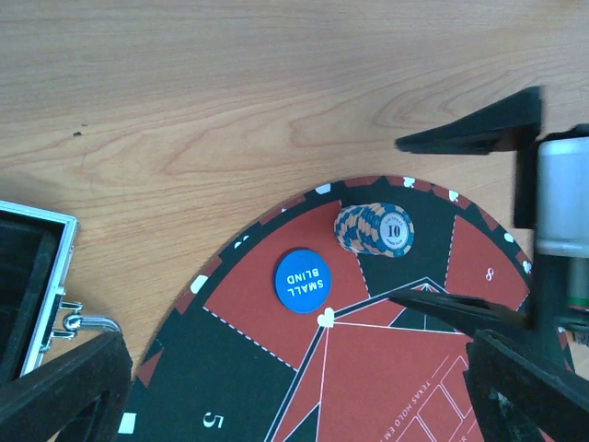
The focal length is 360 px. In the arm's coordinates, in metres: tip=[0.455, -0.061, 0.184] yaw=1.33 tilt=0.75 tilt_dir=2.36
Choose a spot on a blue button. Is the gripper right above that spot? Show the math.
Blue button: at (304, 275)
Spot straight below the gripper: (190, 316)
Gap right in the image ≈ 0.084 m
Gap up in the image ≈ 0.029 m
Image right, in the arm's axes = (cos(yaw), sin(yaw)) = (cos(1.33), sin(1.33)) = (0.238, 0.971)
Image up, in the arm's axes = (-sin(yaw), cos(yaw)) = (-0.971, 0.238)
Move = gap right × image right + gap up × image up = 0.084 × (0.238, 0.971) + 0.029 × (-0.971, 0.238) = (-0.008, 0.088) m
Goal = tip + move = (0.455, -0.061) + (-0.008, 0.088) = (0.447, 0.027) m
Distance to move = √((-0.008)² + 0.088²) = 0.088 m
Lined up (within 0.02 m)? 0.088 ≥ 0.02, so no
